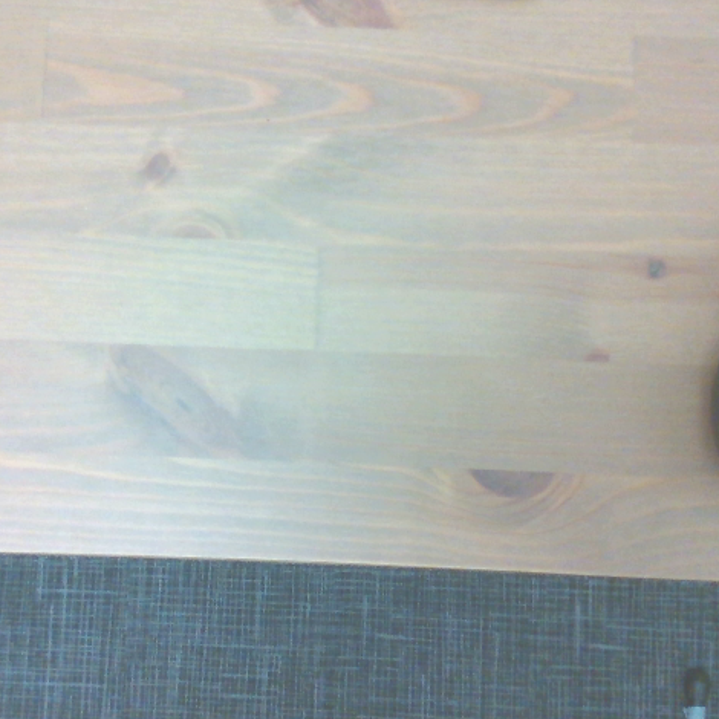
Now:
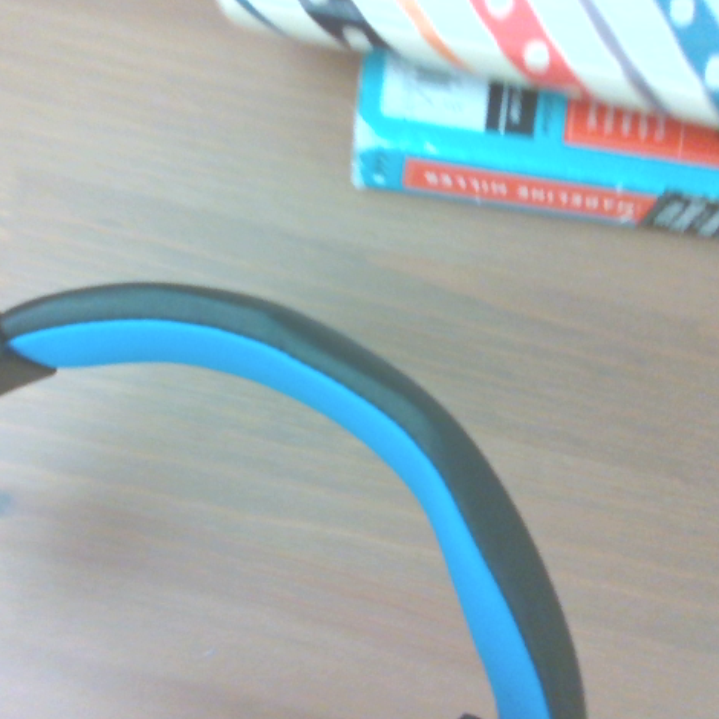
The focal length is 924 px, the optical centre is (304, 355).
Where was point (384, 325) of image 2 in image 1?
out of view
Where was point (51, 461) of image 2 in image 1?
[686, 233]
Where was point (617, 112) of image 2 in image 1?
out of view
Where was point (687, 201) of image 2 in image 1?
out of view
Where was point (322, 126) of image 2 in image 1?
out of view
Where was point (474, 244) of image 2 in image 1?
out of view
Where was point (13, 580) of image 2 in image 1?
[674, 322]
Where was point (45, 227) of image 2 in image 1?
[656, 70]
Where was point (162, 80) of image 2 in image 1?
out of view
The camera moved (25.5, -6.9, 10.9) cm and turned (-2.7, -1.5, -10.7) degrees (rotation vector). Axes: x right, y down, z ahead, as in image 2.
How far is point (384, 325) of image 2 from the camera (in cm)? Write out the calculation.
Same point in image 1: out of view, so can't triangulate
Depth ~ 27.1 cm
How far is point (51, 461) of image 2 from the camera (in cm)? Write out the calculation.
Same point in image 1: (686, 233)
Lens distortion: small
With the camera's turn undone = (686, 233) rotated by (2.7, 1.5, 10.7) degrees = (737, 264)
Shift in x = 737 - 51 = 686 px
Pixels from centre = 737 - 304 = 433 px
Depth = (focal length * move right - pixels from centre * move ahead) / shift = (924 * 25.5 - 433 * 10.9) / 686 = (23562 - 4719.7) / 686 = 18842.3 / 686 = 27.5 cm
